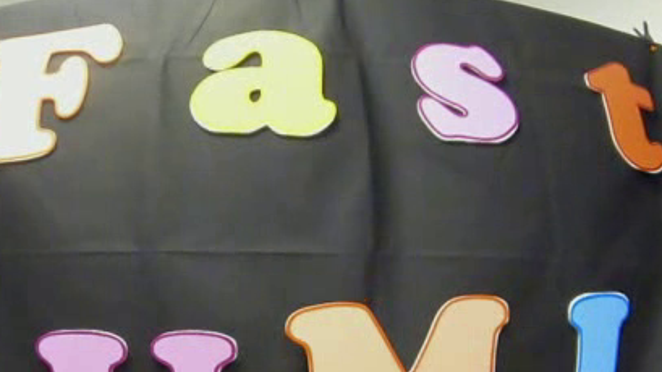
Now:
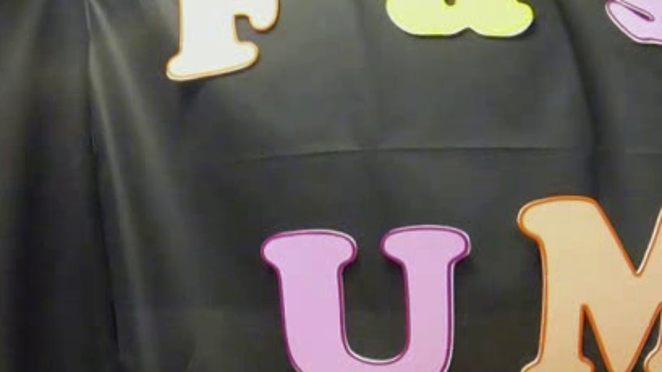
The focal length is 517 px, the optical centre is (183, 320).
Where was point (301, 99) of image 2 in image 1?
[88, 194]
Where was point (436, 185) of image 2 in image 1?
[209, 288]
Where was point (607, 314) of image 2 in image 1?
out of view
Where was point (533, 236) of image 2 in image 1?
[300, 343]
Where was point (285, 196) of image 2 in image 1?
[62, 293]
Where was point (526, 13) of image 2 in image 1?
[329, 112]
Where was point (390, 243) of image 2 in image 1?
[160, 346]
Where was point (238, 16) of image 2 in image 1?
[45, 101]
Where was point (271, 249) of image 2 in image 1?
[45, 347]
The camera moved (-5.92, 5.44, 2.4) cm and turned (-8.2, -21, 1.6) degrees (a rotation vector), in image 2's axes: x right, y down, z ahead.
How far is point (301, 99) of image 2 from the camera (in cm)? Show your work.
Same point in image 1: (88, 194)
Lens distortion: too large to triangulate
Estimated depth ≈ 74.0 cm
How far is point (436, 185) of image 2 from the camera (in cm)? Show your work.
Same point in image 1: (209, 288)
Lens distortion: too large to triangulate
Estimated depth ≈ 65.3 cm
